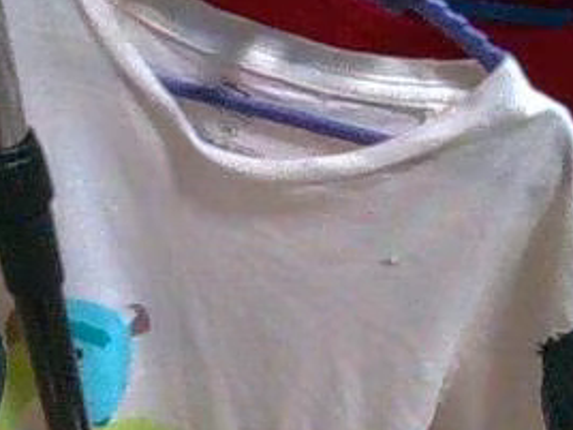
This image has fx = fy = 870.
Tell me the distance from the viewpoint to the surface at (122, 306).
Relative to the camera, the surface at (122, 306) sits at a depth of 0.461 meters.
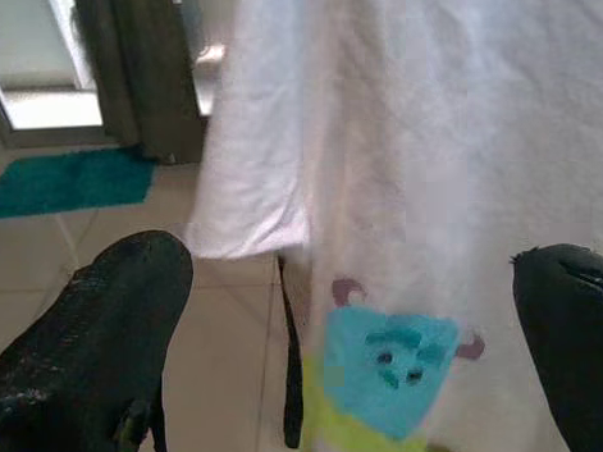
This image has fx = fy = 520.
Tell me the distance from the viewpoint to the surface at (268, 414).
Relative to the camera, the surface at (268, 414) sits at a depth of 0.976 meters.
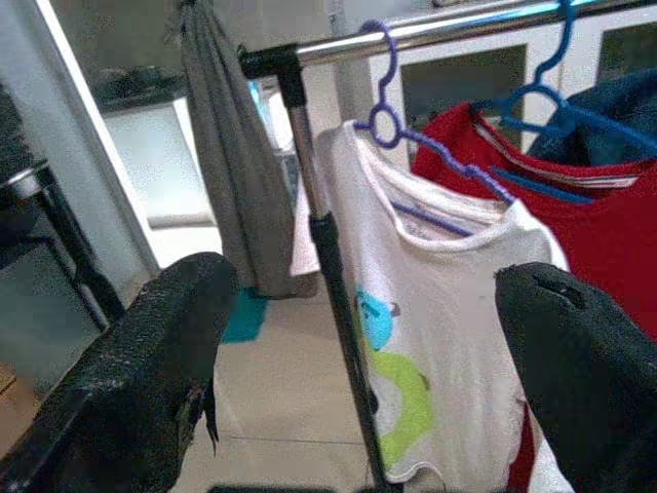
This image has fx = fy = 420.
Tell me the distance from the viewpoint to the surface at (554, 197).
Relative to the camera, the surface at (554, 197) sits at a depth of 0.339 meters.
